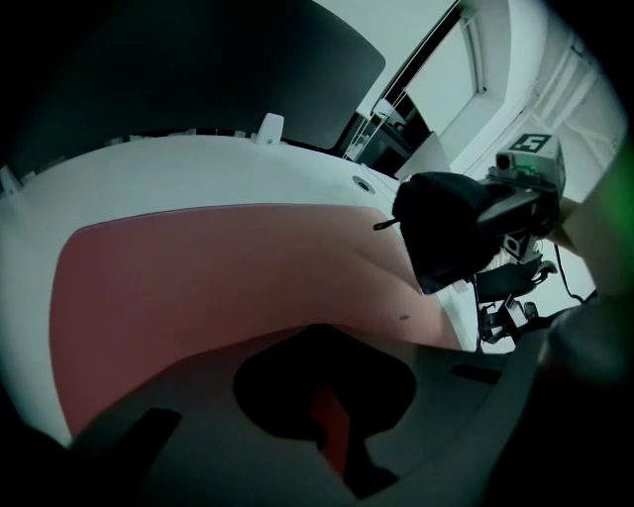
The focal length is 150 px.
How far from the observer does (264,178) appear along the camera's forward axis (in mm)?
172

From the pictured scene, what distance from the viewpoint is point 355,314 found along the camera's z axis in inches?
4.97

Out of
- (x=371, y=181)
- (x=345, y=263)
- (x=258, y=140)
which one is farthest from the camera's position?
(x=371, y=181)

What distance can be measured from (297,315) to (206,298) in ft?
0.208

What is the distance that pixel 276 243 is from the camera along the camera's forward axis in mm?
130

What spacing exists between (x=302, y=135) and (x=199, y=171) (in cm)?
21.1

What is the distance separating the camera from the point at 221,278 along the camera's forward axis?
0.304 feet

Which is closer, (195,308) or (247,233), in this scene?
(195,308)

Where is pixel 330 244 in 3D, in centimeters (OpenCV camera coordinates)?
(1.5, -0.9, 16.0)

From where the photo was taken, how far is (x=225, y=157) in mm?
163

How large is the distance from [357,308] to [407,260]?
14.8cm

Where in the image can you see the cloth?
[447, 234]

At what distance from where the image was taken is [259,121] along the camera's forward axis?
190 mm

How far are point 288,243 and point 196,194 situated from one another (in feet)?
0.340

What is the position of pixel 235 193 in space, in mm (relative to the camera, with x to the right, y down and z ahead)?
(-85, -62, 139)

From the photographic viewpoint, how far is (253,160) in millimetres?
184

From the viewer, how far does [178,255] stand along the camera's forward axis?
0.084m

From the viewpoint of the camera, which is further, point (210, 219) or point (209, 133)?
point (209, 133)
